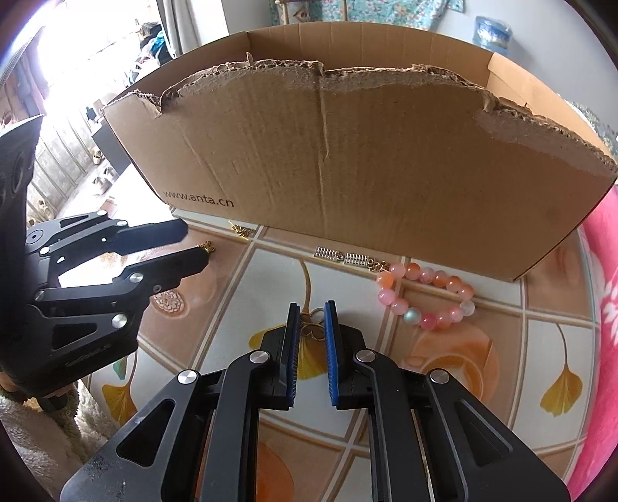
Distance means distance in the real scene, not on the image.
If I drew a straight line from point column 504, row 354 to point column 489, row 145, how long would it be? 11.8 cm
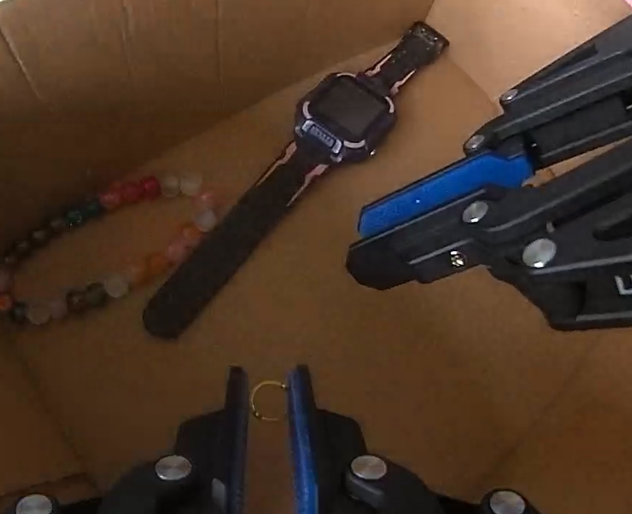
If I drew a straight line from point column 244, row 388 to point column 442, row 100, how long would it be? 19.3 cm
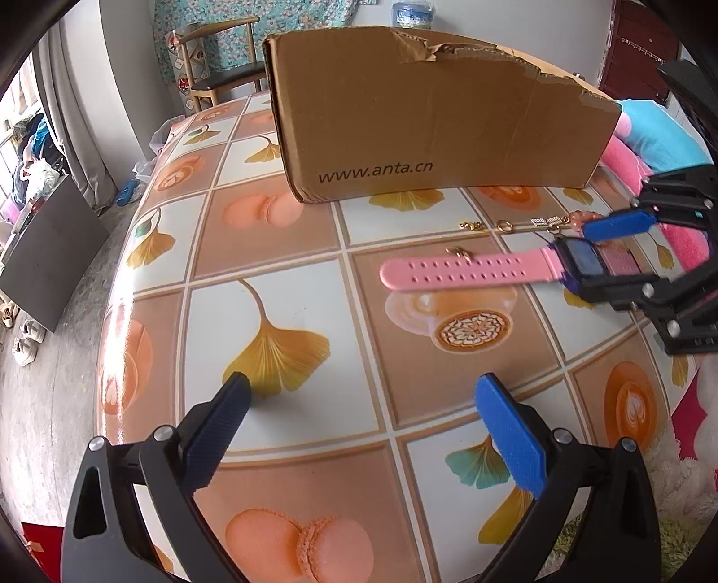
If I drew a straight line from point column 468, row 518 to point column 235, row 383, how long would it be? 10.9 cm
